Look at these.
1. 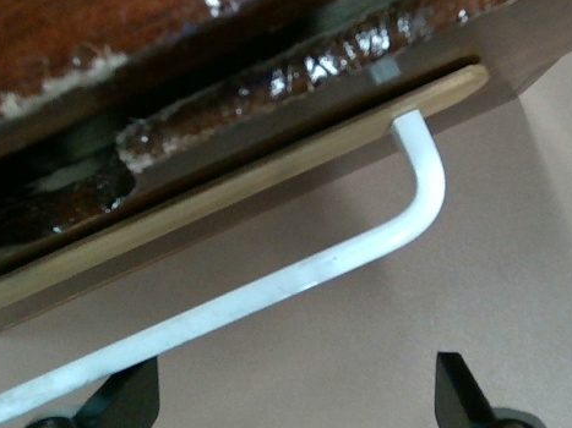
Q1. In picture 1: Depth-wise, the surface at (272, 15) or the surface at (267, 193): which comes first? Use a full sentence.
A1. Comparing the surface at (272, 15) with the surface at (267, 193), the nearer to the camera is the surface at (272, 15).

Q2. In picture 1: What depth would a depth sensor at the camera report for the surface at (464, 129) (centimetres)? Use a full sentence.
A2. The surface at (464, 129) sits 26.8 cm from the camera.

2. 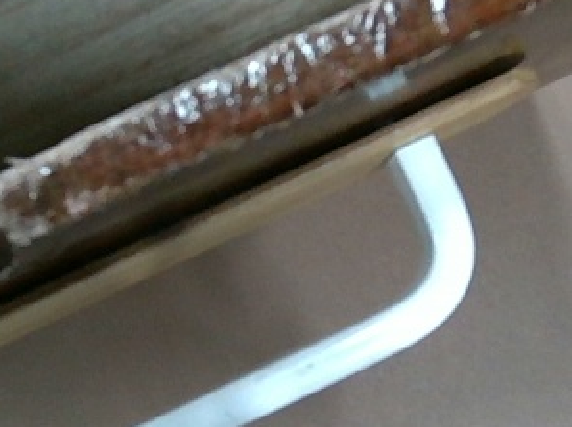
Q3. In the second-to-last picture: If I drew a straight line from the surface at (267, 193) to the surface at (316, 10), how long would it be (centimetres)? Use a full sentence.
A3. Going straight from the surface at (267, 193) to the surface at (316, 10) covers 16.4 cm.

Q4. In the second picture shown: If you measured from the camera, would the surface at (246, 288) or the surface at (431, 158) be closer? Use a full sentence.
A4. Between the surface at (246, 288) and the surface at (431, 158), the lens is nearest to the surface at (431, 158).

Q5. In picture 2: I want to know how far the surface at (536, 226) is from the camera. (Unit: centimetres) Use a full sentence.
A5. The estimated depth of the surface at (536, 226) from the camera is 28.3 cm.

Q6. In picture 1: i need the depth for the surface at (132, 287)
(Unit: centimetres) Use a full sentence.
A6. From the lens, the surface at (132, 287) is about 29.3 cm away.

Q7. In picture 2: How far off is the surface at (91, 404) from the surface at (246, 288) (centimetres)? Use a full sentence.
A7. Measured point to point, the surface at (246, 288) and the surface at (91, 404) are 7.3 cm apart.

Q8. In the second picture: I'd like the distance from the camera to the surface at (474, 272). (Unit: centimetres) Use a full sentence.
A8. Looking through the camera, the surface at (474, 272) is about 28.0 cm away.

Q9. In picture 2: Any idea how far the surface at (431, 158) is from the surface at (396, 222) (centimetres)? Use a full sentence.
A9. The surface at (396, 222) lies at a distance from the surface at (431, 158) of about 16.2 cm.

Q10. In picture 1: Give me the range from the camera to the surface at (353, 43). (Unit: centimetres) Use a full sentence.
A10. The z-distance from the camera to the surface at (353, 43) is 8.6 cm.

